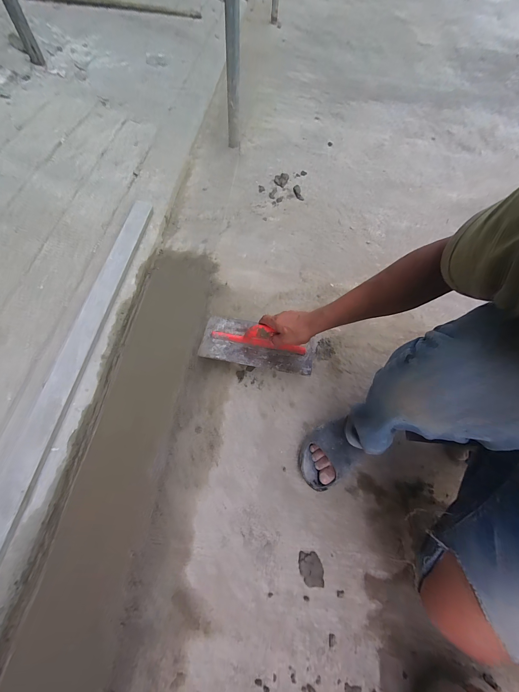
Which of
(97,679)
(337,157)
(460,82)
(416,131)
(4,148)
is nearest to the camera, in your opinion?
(97,679)

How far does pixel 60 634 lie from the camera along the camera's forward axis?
470mm

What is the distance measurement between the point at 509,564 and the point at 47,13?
6.990 ft

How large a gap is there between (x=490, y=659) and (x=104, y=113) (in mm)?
1666

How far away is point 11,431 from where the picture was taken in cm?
50.7

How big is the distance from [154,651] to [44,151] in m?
1.29

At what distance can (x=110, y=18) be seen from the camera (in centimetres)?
117.1

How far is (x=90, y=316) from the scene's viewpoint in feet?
2.06

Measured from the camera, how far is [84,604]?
1.657ft

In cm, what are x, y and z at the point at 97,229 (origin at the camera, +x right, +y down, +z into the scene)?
(-48.0, -34.5, 76.3)

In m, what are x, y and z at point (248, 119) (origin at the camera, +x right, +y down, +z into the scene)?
(-0.050, -1.058, 1.203)

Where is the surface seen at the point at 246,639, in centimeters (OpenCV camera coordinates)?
(-2.4, 52.8, 46.4)

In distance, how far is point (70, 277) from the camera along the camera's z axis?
0.68 m

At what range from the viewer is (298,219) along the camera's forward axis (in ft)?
3.14

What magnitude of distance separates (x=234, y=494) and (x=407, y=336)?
0.65 metres

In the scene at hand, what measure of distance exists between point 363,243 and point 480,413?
34.46 inches

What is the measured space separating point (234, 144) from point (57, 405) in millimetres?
1174

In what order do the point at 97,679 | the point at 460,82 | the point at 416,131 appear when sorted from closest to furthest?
the point at 97,679 → the point at 416,131 → the point at 460,82

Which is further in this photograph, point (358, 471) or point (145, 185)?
point (145, 185)

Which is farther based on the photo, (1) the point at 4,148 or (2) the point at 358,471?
(1) the point at 4,148

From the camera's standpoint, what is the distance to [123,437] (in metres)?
0.69

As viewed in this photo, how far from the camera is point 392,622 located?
1.590 feet

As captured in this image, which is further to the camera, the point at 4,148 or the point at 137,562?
the point at 4,148
